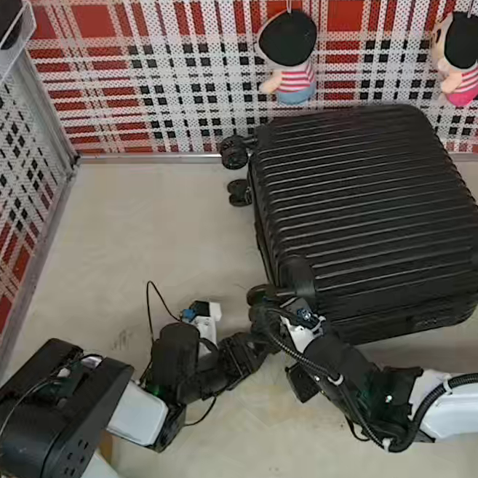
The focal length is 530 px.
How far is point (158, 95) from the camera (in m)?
1.161
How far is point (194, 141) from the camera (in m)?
1.280
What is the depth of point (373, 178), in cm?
89.6
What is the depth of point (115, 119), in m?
1.207
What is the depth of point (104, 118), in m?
1.206
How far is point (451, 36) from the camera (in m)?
0.964
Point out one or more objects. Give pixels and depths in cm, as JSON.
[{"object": "plush doll blue shorts", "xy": [286, 38], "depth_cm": 94.1}, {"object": "plush doll pink outfit", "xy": [458, 39], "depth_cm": 96.3}]
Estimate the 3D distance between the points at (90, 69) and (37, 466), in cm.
84.9
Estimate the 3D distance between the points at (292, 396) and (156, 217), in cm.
52.8
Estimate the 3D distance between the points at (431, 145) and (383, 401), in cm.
50.7
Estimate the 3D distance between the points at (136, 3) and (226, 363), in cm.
66.7
